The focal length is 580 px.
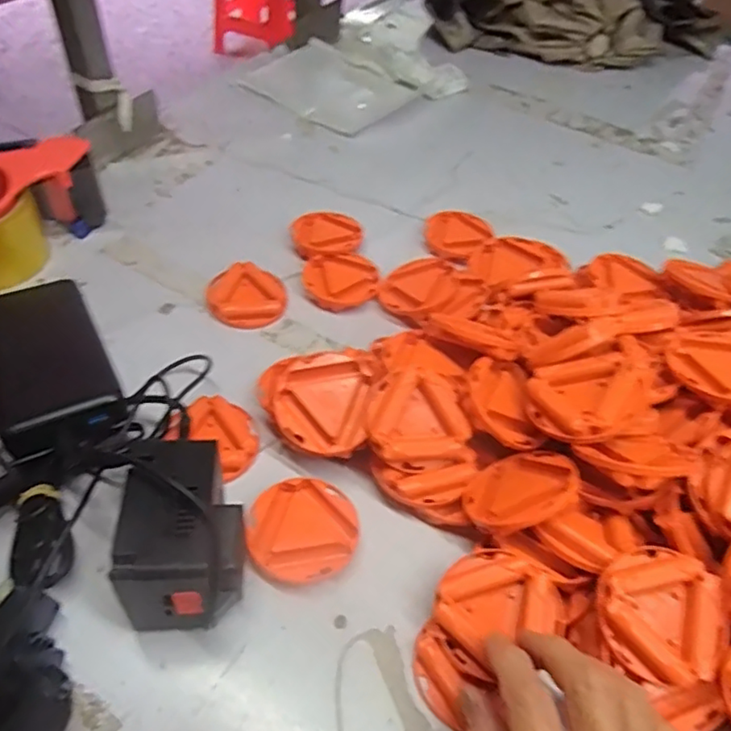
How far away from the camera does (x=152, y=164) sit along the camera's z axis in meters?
0.599

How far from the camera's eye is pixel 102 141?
1.914 ft

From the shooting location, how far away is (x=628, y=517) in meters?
0.339

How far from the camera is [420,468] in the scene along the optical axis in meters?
0.358

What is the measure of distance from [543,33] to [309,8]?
0.325 m

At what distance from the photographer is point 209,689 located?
0.286 meters

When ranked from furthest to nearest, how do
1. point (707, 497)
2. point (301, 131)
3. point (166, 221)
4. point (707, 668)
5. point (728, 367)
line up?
1. point (301, 131)
2. point (166, 221)
3. point (728, 367)
4. point (707, 497)
5. point (707, 668)

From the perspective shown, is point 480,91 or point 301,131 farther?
point 480,91

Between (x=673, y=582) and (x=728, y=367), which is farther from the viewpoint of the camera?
(x=728, y=367)

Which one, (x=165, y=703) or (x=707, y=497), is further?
(x=707, y=497)

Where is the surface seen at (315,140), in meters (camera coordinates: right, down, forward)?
(-0.058, -0.255, 0.673)

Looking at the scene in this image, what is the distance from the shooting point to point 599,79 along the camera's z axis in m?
0.852

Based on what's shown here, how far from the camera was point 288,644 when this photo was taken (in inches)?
11.98

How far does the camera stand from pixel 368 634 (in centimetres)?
31.2

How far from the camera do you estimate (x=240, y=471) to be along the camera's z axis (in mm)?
368

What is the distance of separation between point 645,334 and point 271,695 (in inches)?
12.66

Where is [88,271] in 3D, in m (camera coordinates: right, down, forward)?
(-0.234, -0.079, 0.487)

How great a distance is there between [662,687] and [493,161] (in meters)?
0.547

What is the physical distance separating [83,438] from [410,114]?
0.564 m

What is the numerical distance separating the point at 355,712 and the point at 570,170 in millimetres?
610

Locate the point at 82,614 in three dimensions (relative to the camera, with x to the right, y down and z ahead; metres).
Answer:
(-0.150, 0.132, 0.299)

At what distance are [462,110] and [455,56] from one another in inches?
6.68

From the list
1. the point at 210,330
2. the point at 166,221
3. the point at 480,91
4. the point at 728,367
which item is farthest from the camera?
the point at 480,91
